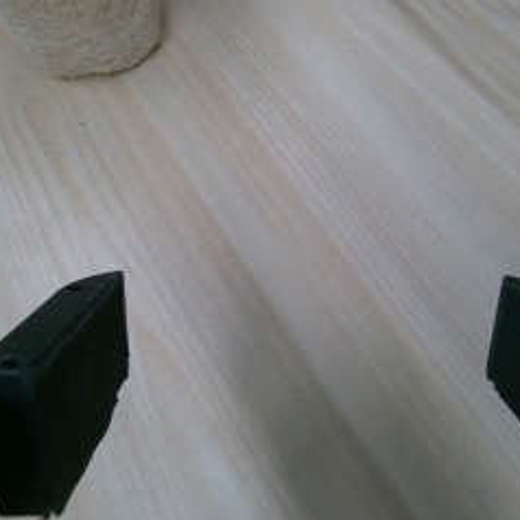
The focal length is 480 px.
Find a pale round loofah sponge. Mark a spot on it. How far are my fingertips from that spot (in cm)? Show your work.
Where the fingertips would meet: pixel (299, 289), depth ≈ 11.2 cm
Pale round loofah sponge: pixel (84, 38), depth ≈ 16.6 cm
Forward = object depth − fingertip depth = 16.6 − 11.2 = 5.4 cm
Right of the fingertips ≈ -7.1 cm
Down from the fingertips ≈ -8.5 cm
Total distance = √(forward² + right² + down²) = √(5.4² + (-7.1)² + (-8.5)²) = 12.3 cm
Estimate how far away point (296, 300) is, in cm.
14.9
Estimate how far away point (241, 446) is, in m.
0.139
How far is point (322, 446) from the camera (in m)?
0.135
